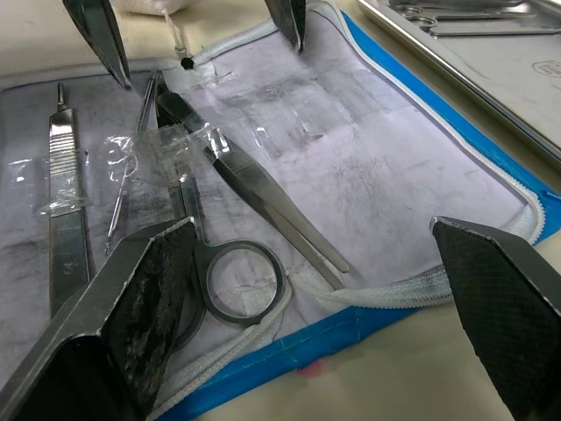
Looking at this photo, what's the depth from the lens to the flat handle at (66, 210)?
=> 0.104 meters
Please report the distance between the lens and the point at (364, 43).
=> 0.178 meters
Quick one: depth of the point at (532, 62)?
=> 0.179 meters
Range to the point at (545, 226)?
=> 0.106 meters
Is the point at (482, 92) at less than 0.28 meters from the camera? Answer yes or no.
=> yes
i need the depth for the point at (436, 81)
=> 0.160 meters
